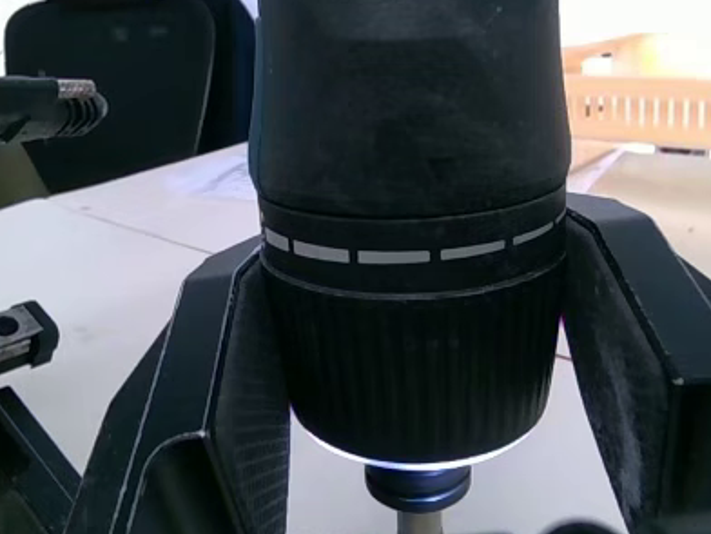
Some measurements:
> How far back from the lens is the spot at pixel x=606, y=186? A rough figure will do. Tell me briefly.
Somewhere near 51cm.
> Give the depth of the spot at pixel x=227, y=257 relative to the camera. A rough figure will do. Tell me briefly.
9cm from the camera.
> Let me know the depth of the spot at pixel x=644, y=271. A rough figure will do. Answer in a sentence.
The depth is 7cm.
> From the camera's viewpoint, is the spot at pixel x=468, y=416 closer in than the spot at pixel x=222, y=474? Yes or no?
no
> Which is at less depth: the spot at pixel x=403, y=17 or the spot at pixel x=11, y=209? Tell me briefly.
Looks like the spot at pixel x=403, y=17.
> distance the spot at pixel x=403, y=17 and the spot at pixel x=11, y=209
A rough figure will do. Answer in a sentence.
It's about 57cm.
